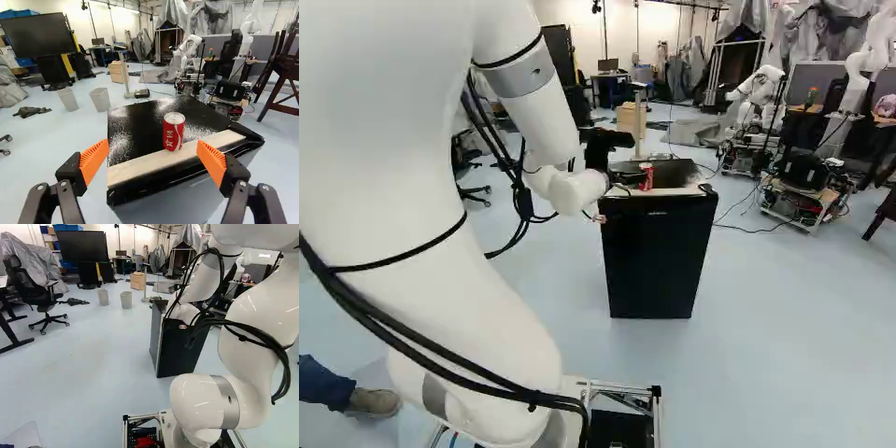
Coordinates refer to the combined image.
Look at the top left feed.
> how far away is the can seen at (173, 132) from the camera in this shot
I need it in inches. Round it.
around 11 in
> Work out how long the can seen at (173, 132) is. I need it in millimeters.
around 113 mm
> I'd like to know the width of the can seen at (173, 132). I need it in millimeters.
around 57 mm
